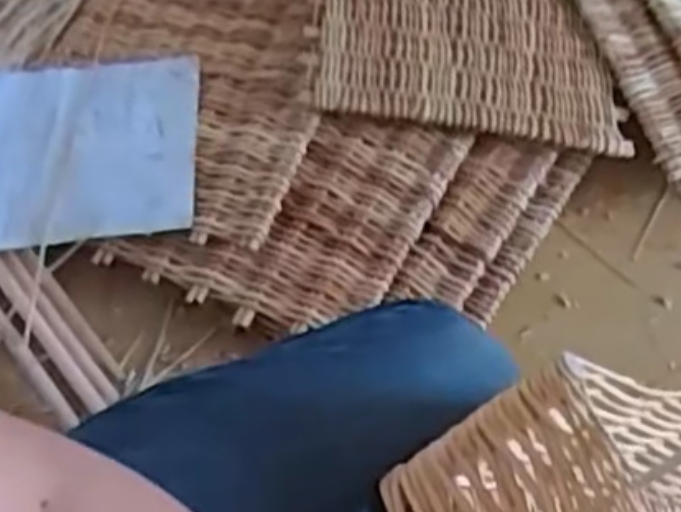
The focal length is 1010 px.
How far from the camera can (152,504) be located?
347mm

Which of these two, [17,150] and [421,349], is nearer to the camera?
[421,349]

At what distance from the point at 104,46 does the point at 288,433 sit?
2.236 feet

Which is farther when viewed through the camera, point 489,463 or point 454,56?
point 454,56

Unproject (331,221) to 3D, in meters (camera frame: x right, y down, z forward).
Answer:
(-0.009, -0.033, 0.969)

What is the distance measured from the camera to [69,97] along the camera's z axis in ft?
3.416

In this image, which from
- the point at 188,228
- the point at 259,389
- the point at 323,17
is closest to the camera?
the point at 259,389

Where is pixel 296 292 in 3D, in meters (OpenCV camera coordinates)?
(-0.040, 0.033, 0.936)

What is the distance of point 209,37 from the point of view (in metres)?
1.092

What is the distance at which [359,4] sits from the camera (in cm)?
106.3

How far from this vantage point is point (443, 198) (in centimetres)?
99.6

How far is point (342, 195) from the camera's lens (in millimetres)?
984

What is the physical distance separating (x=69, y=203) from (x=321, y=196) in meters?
0.243

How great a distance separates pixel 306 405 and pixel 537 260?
0.520 metres

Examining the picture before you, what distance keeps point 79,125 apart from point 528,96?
0.462 metres

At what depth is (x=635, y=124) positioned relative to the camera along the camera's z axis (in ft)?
3.390

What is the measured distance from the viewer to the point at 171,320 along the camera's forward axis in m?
0.968

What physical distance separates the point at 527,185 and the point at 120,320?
42.6cm

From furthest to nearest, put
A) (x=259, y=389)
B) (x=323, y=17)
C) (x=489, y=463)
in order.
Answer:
1. (x=323, y=17)
2. (x=259, y=389)
3. (x=489, y=463)

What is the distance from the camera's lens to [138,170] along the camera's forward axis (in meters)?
0.999

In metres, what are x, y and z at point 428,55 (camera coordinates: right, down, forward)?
(0.093, -0.212, 1.058)

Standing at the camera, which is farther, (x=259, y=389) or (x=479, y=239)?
(x=479, y=239)

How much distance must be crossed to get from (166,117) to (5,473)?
0.727m
